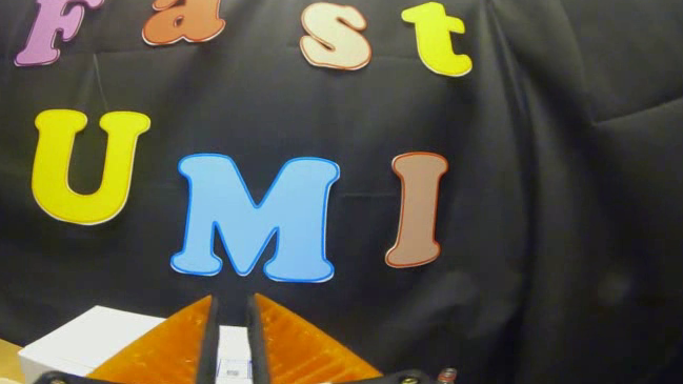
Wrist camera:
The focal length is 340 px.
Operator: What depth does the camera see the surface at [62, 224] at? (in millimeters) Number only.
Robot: 565
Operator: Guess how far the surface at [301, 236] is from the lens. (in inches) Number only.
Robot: 27.0
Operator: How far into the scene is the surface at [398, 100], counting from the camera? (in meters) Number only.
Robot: 0.782
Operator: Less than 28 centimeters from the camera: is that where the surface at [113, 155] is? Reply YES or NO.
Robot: NO
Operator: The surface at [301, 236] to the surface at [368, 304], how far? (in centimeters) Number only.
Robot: 23.4
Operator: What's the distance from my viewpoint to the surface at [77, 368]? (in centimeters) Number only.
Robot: 28.4
